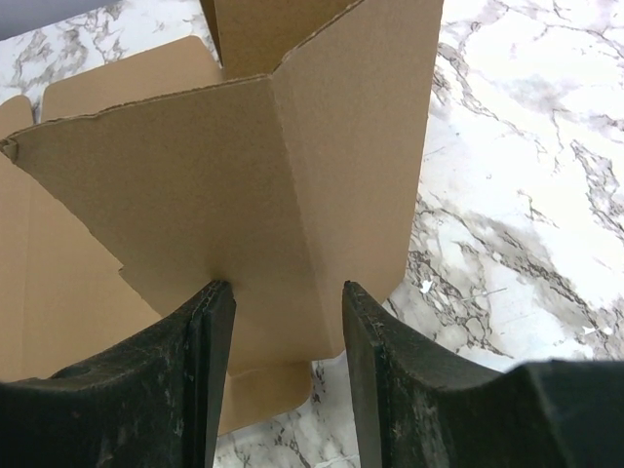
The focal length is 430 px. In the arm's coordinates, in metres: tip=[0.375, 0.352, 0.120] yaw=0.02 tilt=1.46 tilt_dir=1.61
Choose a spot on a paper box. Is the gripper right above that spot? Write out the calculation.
Paper box: pixel (233, 173)
Where the gripper would land: (287, 295)
Offset right in the image ≈ -0.004 m
Offset up in the image ≈ 0.005 m
Image right, in the arm's axes = (cos(yaw), sin(yaw)) = (cos(0.02), sin(0.02)) = (1.000, 0.020)
Image up, in the arm's axes = (-sin(yaw), cos(yaw)) = (-0.020, 1.000)
Move = offset right × image right + offset up × image up = -0.004 × (1.000, 0.020) + 0.005 × (-0.020, 1.000) = (-0.004, 0.005) m
Goal = tip + move = (0.375, 0.352) + (-0.004, 0.005) = (0.371, 0.357) m
Distance to move = √((-0.004)² + 0.005²) = 0.006 m
Lined up (within 0.02 m)? 0.006 < 0.02, so yes
